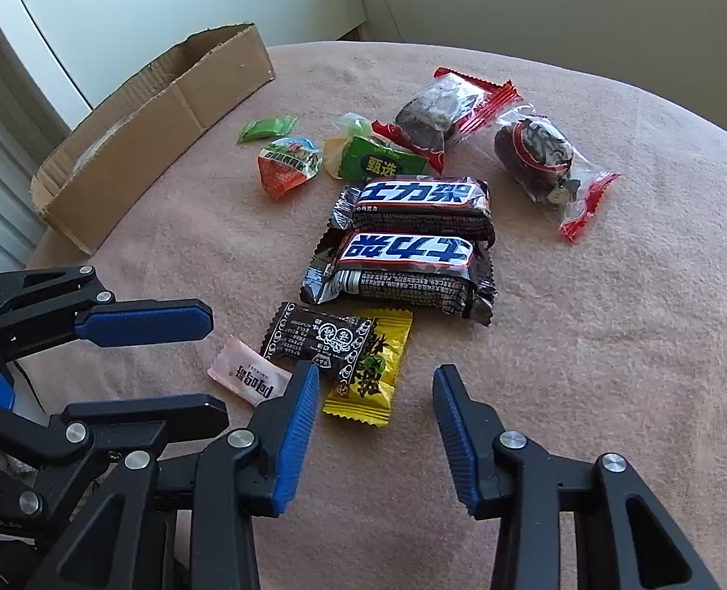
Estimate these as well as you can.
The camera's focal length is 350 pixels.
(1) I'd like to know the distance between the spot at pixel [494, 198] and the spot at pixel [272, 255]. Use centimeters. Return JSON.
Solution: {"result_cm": 11.9}
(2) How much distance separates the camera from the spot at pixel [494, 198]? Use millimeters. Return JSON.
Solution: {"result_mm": 168}
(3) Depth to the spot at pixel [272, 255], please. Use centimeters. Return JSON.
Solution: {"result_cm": 18.0}
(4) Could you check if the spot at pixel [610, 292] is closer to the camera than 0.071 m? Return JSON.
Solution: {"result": false}
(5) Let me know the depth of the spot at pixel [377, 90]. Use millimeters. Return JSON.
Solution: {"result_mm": 240}
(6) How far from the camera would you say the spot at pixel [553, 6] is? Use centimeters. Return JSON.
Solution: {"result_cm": 40.0}
